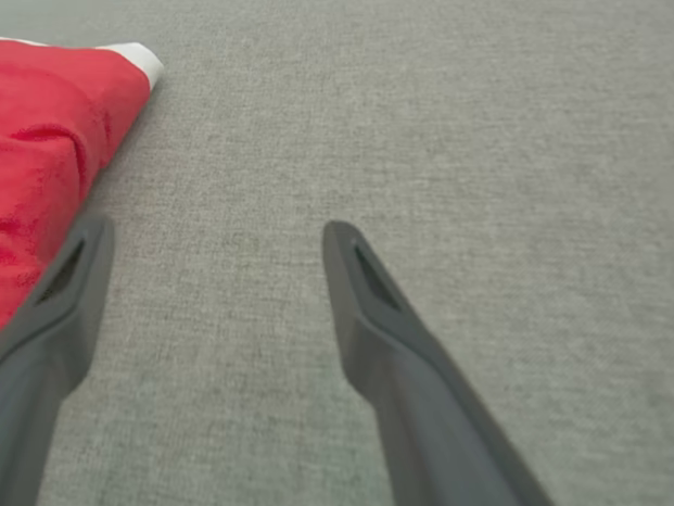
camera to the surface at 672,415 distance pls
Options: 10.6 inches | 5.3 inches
5.3 inches
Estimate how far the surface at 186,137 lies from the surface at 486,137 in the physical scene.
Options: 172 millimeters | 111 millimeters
111 millimeters
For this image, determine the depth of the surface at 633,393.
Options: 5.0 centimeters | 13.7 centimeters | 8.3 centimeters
13.7 centimeters
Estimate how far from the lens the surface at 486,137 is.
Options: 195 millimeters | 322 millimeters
195 millimeters
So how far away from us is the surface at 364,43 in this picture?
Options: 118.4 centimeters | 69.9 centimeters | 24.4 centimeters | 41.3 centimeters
24.4 centimeters
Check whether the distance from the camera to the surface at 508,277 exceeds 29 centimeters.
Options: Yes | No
No
